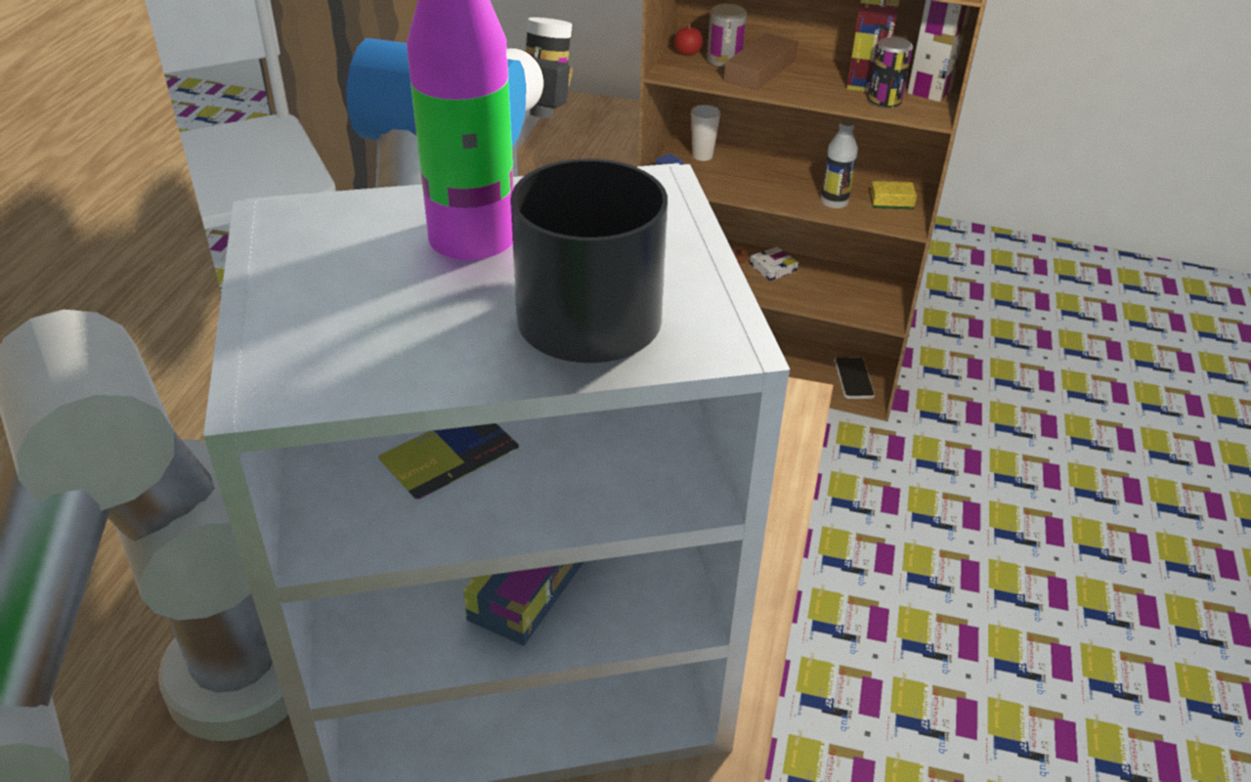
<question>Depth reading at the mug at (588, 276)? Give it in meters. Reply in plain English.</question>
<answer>About 0.625 m from the camera.</answer>
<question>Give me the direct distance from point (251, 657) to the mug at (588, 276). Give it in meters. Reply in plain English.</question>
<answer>About 0.493 m.</answer>
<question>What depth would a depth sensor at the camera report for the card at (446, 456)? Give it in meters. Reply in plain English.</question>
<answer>Somewhere near 0.790 m.</answer>
